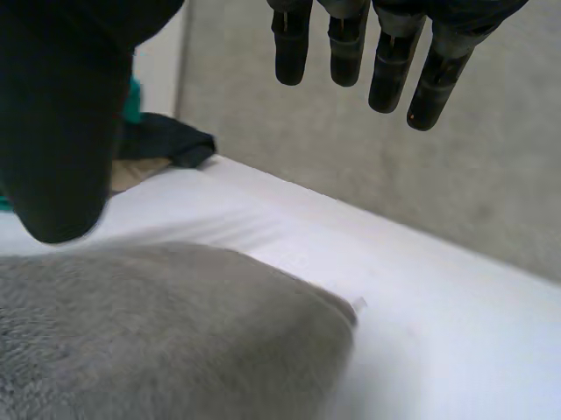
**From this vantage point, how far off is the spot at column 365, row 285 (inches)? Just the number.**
15.6

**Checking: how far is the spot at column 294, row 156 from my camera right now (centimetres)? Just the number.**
77.7

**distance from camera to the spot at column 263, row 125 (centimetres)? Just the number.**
81.0

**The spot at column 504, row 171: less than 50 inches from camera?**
Yes

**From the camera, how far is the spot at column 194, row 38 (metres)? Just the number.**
0.886

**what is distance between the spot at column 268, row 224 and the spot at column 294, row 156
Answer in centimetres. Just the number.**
30.5

